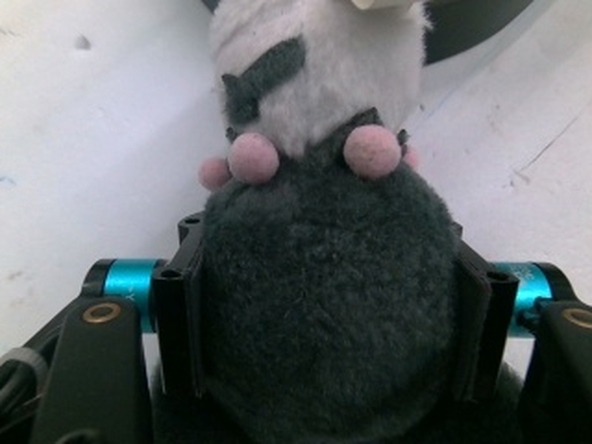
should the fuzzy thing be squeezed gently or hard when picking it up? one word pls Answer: Gently
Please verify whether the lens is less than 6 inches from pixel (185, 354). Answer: yes
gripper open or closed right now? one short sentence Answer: The gripper is partly open, with its jaws on either side of the dark plush.
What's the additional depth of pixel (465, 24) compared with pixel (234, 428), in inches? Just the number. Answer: 2.4
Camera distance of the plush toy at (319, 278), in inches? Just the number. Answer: 2.4
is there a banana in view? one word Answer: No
